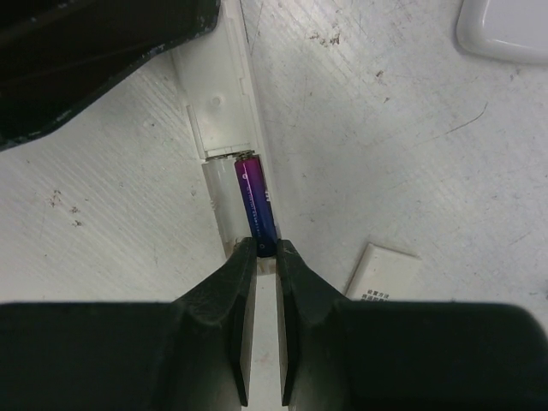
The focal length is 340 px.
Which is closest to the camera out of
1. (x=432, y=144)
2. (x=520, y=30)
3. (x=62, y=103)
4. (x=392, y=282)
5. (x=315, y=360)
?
(x=315, y=360)

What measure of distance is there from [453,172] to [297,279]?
0.104m

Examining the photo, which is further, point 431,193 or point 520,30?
point 431,193

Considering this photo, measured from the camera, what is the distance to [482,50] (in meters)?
0.129

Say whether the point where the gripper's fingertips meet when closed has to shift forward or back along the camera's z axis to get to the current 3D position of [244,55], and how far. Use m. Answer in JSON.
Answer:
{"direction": "back", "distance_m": 0.020}

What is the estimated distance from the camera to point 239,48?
0.417 feet

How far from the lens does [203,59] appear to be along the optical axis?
127mm

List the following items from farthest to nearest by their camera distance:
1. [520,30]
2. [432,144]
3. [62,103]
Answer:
[432,144] → [520,30] → [62,103]

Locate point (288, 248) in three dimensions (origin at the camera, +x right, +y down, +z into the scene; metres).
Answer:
(0.006, 0.017, 0.128)

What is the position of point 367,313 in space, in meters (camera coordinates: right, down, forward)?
(0.009, 0.011, 0.033)

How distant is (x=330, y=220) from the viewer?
0.550ft

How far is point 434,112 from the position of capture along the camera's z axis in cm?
14.7

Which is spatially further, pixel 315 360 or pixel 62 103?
pixel 62 103

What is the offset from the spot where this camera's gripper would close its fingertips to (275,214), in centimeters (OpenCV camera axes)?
(0.4, -1.4, 0.7)

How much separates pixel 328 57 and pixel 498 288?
14.8 cm

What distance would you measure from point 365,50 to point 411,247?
97 mm

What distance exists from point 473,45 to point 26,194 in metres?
0.214

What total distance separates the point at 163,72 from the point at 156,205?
6.4 cm

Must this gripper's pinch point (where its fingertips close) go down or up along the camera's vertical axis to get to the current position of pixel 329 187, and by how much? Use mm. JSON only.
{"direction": "up", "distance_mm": 27}

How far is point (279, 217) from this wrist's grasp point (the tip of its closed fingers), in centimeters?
2.2

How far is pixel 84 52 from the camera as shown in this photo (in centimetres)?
8.4

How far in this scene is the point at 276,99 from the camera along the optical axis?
14.8 cm

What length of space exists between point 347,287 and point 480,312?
15.3cm

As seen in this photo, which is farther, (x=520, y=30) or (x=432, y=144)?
(x=432, y=144)

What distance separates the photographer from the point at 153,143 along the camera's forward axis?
15.8cm

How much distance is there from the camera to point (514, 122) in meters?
0.147

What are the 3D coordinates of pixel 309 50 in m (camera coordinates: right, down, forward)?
(0.016, -0.064, 0.140)
